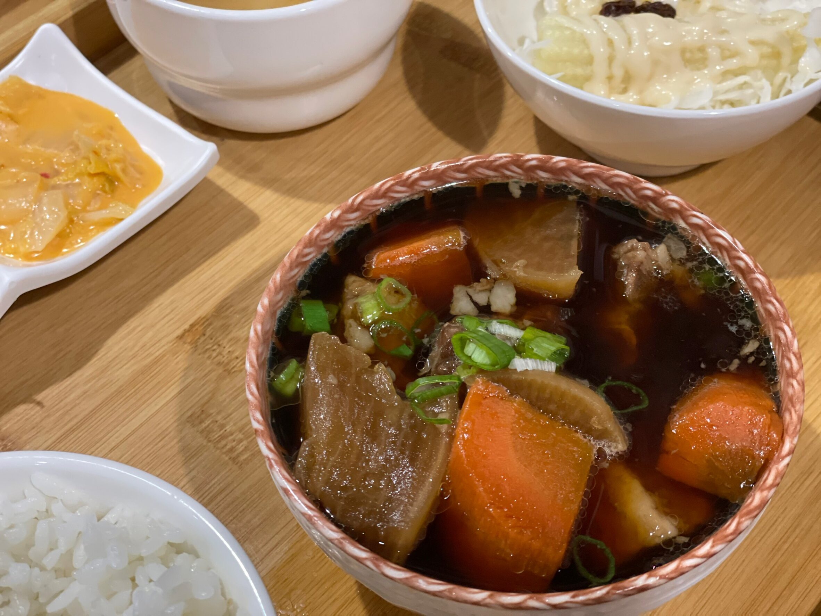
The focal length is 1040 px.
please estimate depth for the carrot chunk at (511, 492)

25.5cm

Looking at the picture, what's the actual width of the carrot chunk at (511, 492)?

3.4cm

